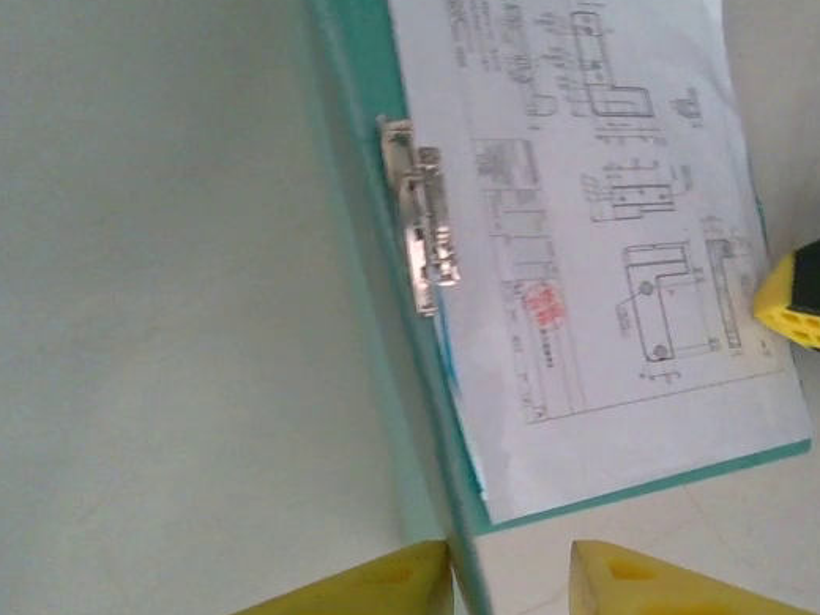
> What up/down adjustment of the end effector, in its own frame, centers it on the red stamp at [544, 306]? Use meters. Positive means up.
-0.049
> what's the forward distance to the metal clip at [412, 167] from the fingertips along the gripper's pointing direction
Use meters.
0.235
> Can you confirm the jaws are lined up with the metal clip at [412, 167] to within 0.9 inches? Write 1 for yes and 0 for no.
0
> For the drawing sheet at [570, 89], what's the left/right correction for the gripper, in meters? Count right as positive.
+0.034
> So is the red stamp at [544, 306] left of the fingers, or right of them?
right
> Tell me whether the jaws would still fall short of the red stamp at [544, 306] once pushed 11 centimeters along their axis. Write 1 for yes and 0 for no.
1
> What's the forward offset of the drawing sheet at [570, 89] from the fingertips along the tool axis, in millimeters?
302
